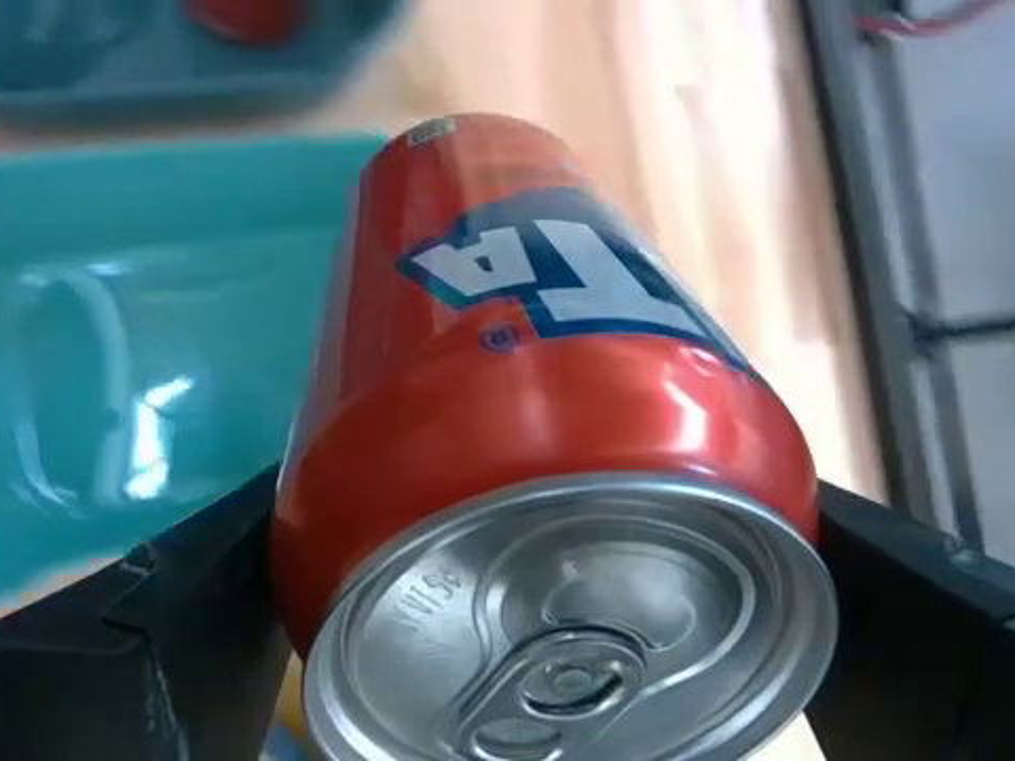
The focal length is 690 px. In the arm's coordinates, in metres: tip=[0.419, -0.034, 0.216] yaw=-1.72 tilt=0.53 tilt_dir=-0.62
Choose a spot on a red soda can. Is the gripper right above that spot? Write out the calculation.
Red soda can: pixel (529, 527)
Spot straight below the gripper: (546, 497)
Offset right in the picture ≈ -0.017 m
Offset up in the picture ≈ 0.000 m
Picture right, in the arm's axes = (cos(yaw), sin(yaw)) = (cos(-1.72), sin(-1.72)) = (-0.149, -0.989)
Picture up, in the arm's axes = (-sin(yaw), cos(yaw)) = (0.989, -0.149)
Move = offset right · picture right + offset up · picture up = -0.017 · (-0.149, -0.989) + 0.000 · (0.989, -0.149) = (0.003, 0.017) m
Target = tip + move = (0.419, -0.034) + (0.003, 0.017) = (0.422, -0.017) m
Length of the move = √(0.003² + 0.017²) = 0.017 m
Lined up (within 0.02 m)? 0.017 < 0.02, so yes
